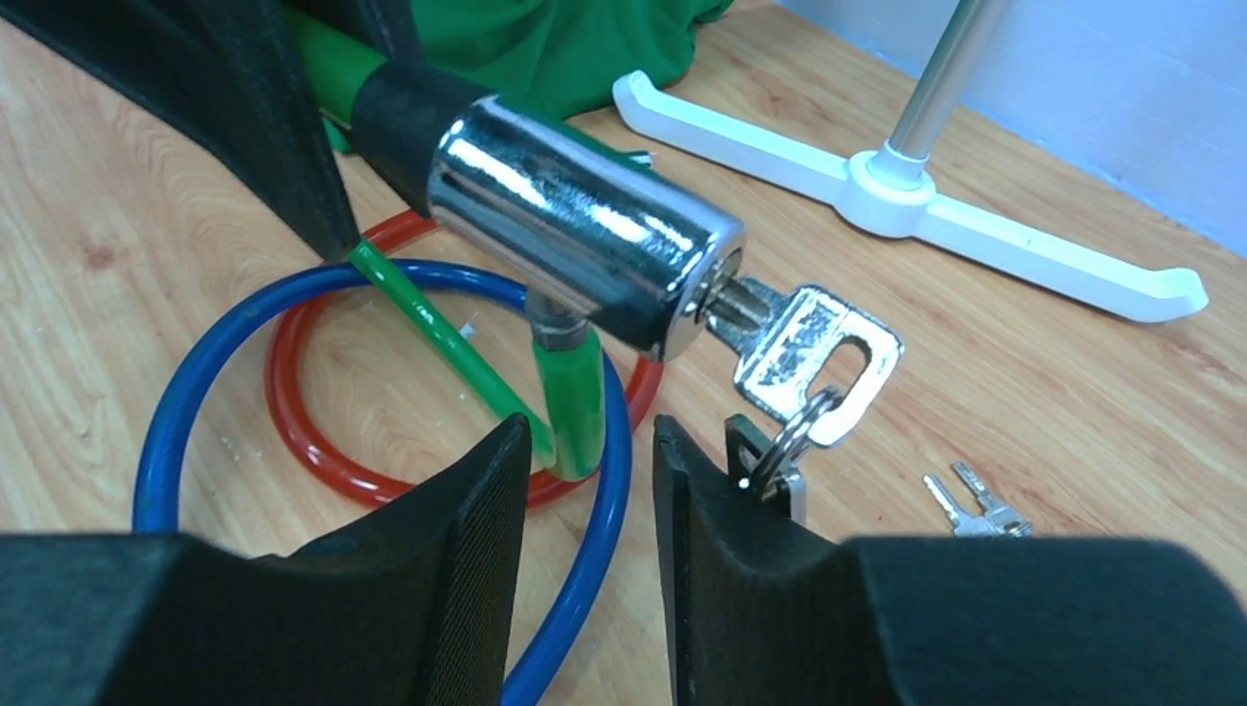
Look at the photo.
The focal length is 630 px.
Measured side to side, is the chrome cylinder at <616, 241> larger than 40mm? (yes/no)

no

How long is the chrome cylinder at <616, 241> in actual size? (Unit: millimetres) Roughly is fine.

It's about 41mm long.

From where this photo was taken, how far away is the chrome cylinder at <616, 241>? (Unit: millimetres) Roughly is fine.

77mm, roughly.

